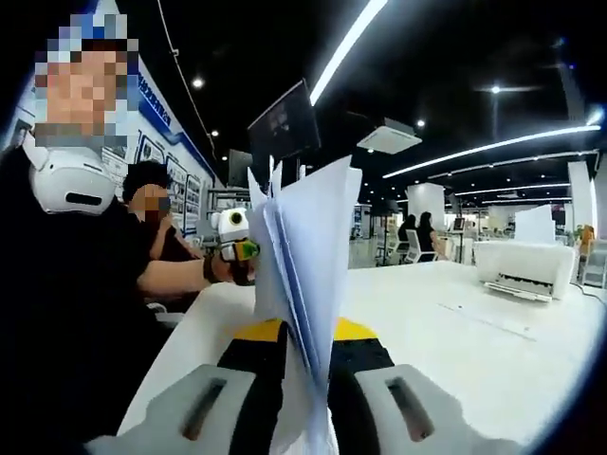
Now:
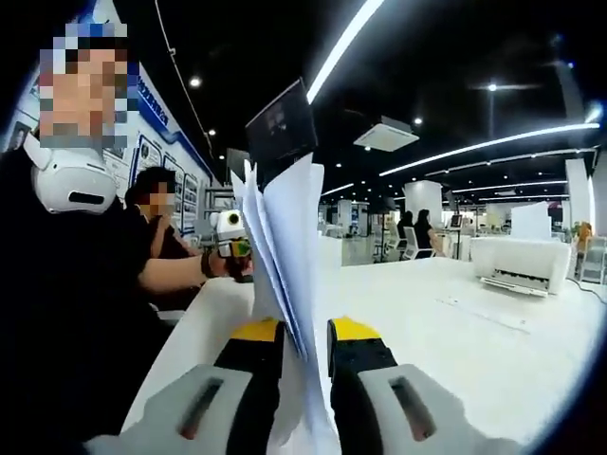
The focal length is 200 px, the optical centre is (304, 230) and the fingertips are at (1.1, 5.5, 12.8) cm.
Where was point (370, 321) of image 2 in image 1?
[367, 322]
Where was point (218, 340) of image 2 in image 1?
[220, 341]
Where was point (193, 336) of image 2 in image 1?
[194, 337]
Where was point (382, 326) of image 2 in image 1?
[381, 328]
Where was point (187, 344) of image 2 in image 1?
[187, 346]
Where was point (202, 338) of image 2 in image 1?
[203, 340]
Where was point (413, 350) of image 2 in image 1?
[413, 353]
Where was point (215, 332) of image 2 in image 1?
[217, 333]
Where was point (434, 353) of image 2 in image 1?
[436, 359]
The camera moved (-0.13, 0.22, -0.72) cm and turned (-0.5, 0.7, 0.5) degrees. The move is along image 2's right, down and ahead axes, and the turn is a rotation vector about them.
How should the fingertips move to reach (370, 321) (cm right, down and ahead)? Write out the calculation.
In image 1: (367, 322)
Lens distortion: too large to triangulate
Depth by eye ≈ 33.4 cm
Right of the camera ≈ 12.4 cm
Down from the camera ≈ 17.2 cm
From the fingertips = (right, down, depth) - fingertips = (12.4, 17.2, 33.4) - (1.1, 5.5, 12.8) = (11.3, 11.7, 20.6) cm
Between the fingers? no
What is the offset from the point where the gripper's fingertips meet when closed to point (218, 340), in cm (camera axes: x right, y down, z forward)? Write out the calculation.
In image 1: (220, 341)
Lens distortion: too large to triangulate
Depth by eye ≈ 25.5 cm
Right of the camera ≈ -13.3 cm
Down from the camera ≈ 17.1 cm
From the fingertips = (right, down, depth) - fingertips = (-13.3, 17.1, 25.5) - (1.1, 5.5, 12.8) = (-14.4, 11.6, 12.7) cm
Between the fingers? no
